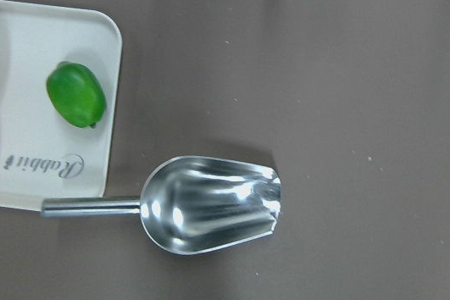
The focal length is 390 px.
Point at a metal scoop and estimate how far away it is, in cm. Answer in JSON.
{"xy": [202, 204], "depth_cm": 39.3}
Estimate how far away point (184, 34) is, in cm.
43.8
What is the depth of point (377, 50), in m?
0.438
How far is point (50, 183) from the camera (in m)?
0.431
